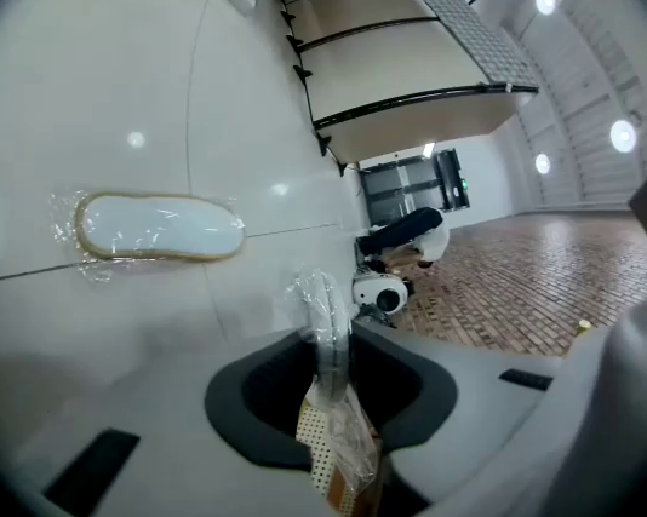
Between pixel (379, 98) and pixel (330, 377), how far is it (cm)? Return JSON.
Answer:
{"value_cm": 132.4}
Estimate depth: pixel (358, 128). I need it in cm. Return JSON.
Answer:
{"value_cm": 108.4}
Pixel (358, 128) from pixel (441, 166), distance (cm)? Return JSON.
Answer:
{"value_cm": 450.2}
what is distance between pixel (215, 122) and pixel (248, 87)
I need it in cm. Return JSON.
Answer:
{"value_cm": 27.4}
What depth would a depth sensor at the camera report for pixel (448, 170) (cm)? Return JSON.
Answer:
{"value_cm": 402.5}
Now determine: pixel (379, 98) or pixel (330, 377), which is farther from the camera? Return JSON.
Answer:
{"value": "pixel (379, 98)"}
